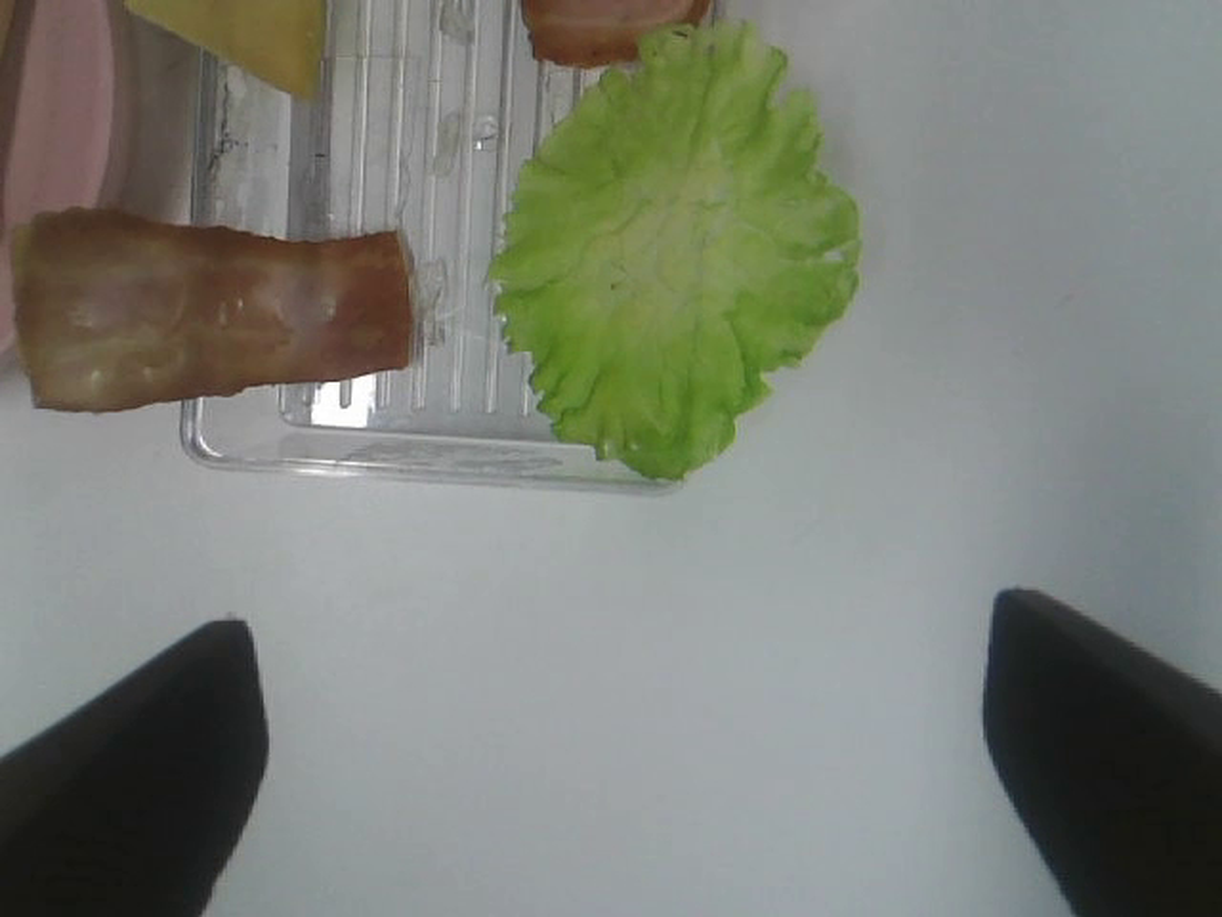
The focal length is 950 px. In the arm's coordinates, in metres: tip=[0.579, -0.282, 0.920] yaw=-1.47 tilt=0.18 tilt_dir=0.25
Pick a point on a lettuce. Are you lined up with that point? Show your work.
Lettuce: at (676, 262)
Spot straight below the gripper: (613, 444)
Error right in the picture ~ 0.016 m
Error up in the picture ~ 0.049 m
Picture right, in the arm's axes = (cos(yaw), sin(yaw)) = (cos(-1.47), sin(-1.47)) = (0.101, -0.995)
Picture up, in the arm's axes = (-sin(yaw), cos(yaw)) = (0.995, 0.101)
Move = error right * picture right + error up * picture up = 0.016 * (0.101, -0.995) + 0.049 * (0.995, 0.101) = (0.050, -0.011) m
Target = tip + move = (0.579, -0.282) + (0.050, -0.011) = (0.629, -0.293) m
Length of the move = sqrt(0.050**2 + (-0.011)**2) = 0.051 m
Lined up (within 0.02 m)? 0.051 >= 0.02, so no
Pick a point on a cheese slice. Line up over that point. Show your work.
Cheese slice: at (273, 39)
Spot straight below the gripper: (613, 444)
Error right in the picture ~ -0.095 m
Error up in the picture ~ 0.108 m
Picture right, in the arm's axes = (cos(yaw), sin(yaw)) = (cos(-1.47), sin(-1.47)) = (0.101, -0.995)
Picture up, in the arm's axes = (-sin(yaw), cos(yaw)) = (0.995, 0.101)
Move = error right * picture right + error up * picture up = -0.095 * (0.101, -0.995) + 0.108 * (0.995, 0.101) = (0.098, 0.105) m
Target = tip + move = (0.579, -0.282) + (0.098, 0.105) = (0.677, -0.177) m
Length of the move = sqrt(0.098**2 + 0.105**2) = 0.144 m
Lined up to begin with (within 0.02 m)? 0.144 >= 0.02, so no
